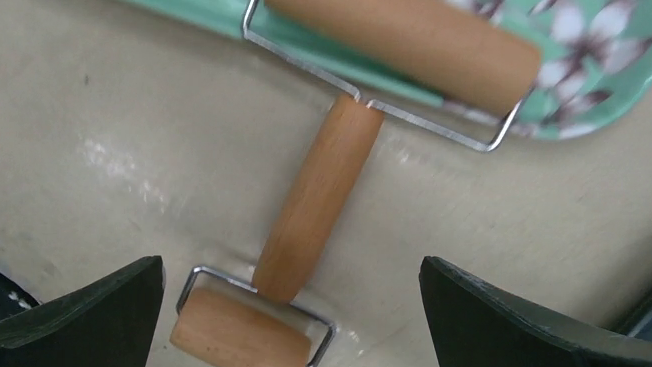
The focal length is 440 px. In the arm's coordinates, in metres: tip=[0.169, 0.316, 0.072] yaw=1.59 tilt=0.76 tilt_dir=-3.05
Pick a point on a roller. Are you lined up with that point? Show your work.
Roller: pixel (434, 42)
Where the gripper would land, going straight down: (299, 251)
Gap right in the image ≈ 0.051 m
Gap up in the image ≈ 0.081 m
Image right, in the arm's axes = (cos(yaw), sin(yaw)) = (cos(1.59), sin(1.59)) = (-0.019, 1.000)
Image up, in the arm's axes = (-sin(yaw), cos(yaw)) = (-1.000, -0.019)
Move = gap right × image right + gap up × image up = 0.051 × (-0.019, 1.000) + 0.081 × (-1.000, -0.019) = (-0.082, 0.049) m
Goal = tip + move = (0.169, 0.316) + (-0.082, 0.049) = (0.087, 0.365) m
Distance to move = √((-0.082)² + 0.049²) = 0.096 m
Lined up (within 0.02 m)? 0.096 ≥ 0.02, so no
